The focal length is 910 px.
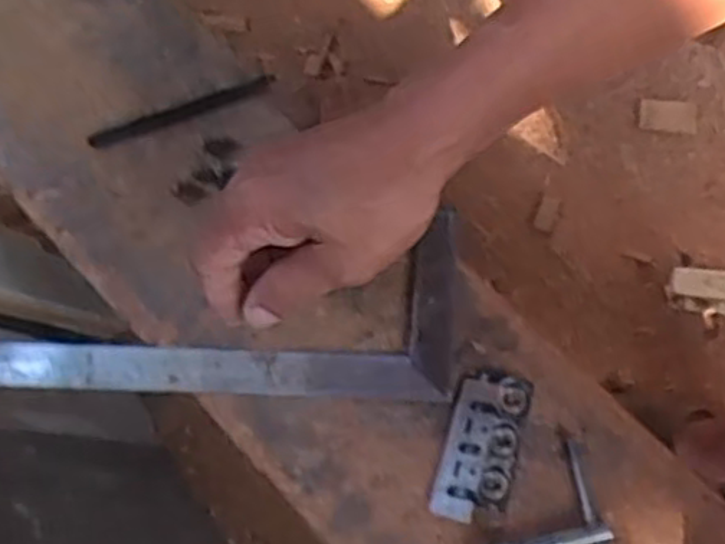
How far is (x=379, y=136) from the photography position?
0.417 m

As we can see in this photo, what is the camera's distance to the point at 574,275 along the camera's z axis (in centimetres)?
124.7

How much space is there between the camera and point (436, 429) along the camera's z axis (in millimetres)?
544

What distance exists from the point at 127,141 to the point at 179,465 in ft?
1.695

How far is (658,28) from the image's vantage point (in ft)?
1.334

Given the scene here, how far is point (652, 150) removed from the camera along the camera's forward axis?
1271 mm

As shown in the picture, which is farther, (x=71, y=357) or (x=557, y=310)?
(x=557, y=310)

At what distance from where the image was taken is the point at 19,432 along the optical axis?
0.879 m

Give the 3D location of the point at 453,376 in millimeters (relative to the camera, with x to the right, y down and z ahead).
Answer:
(56, 64, 554)

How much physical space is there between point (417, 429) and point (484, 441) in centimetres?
4.2

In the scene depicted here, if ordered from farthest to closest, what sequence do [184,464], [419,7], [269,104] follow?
1. [419,7]
2. [184,464]
3. [269,104]

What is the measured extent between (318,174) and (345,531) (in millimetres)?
223

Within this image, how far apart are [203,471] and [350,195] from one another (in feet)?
2.332

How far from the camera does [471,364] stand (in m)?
0.555

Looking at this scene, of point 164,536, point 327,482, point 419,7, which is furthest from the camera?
point 419,7

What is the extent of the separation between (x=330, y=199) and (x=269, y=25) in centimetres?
106.5

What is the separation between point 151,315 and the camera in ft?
1.940

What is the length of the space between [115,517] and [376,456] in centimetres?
44.3

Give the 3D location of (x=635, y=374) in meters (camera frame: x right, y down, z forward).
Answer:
(0.360, 0.136, 1.185)

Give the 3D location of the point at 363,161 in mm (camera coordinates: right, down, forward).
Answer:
(0, -50, 413)

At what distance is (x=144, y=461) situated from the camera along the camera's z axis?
1.009 meters

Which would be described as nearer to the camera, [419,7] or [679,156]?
[679,156]

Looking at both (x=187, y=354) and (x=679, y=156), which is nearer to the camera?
(x=187, y=354)
